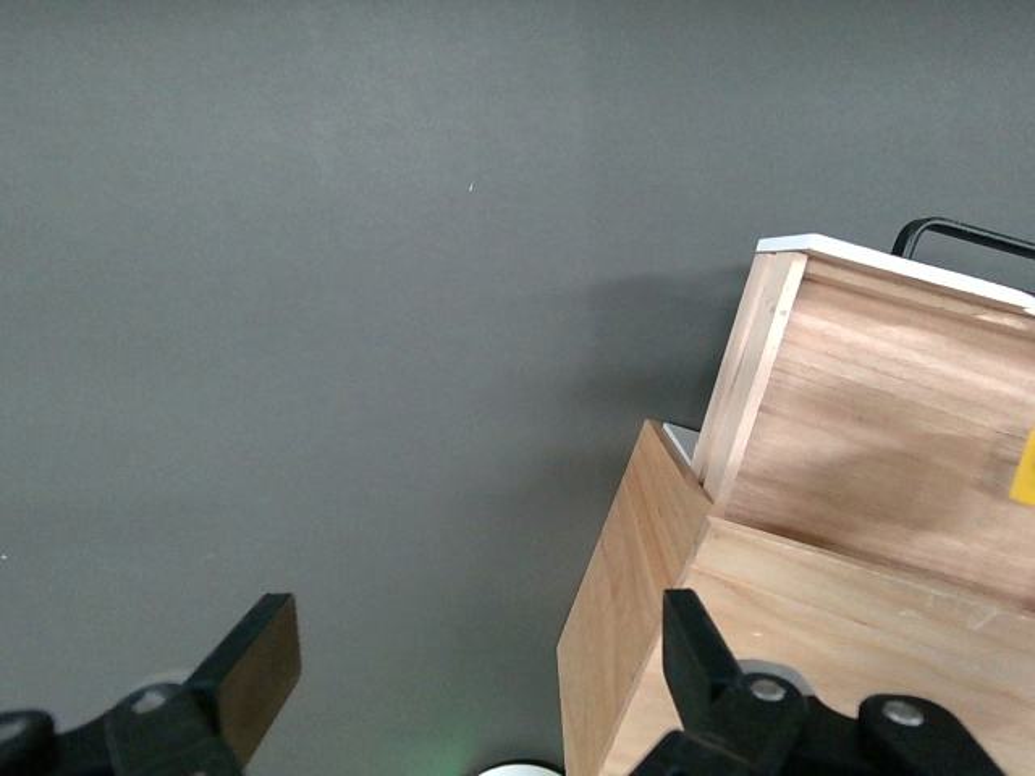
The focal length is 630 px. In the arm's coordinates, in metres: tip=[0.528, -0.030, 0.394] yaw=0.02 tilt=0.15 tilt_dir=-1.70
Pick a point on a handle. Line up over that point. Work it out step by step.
Handle: at (946, 227)
Where the gripper would land: (520, 358)
Error right in the image ≈ 0.275 m
Error up in the image ≈ 0.105 m
Image right, in the arm's axes = (cos(yaw), sin(yaw)) = (cos(0.02), sin(0.02)) = (1.000, 0.020)
Image up, in the arm's axes = (-sin(yaw), cos(yaw)) = (-0.020, 1.000)
Move = error right × image right + error up × image up = 0.275 × (1.000, 0.020) + 0.105 × (-0.020, 1.000) = (0.273, 0.111) m
Goal = tip + move = (0.528, -0.030) + (0.273, 0.111) = (0.801, 0.081) m
Length of the move = √(0.273² + 0.111²) = 0.295 m
Lined up before moving (within 0.02 m)? 0.295 ≥ 0.02, so no
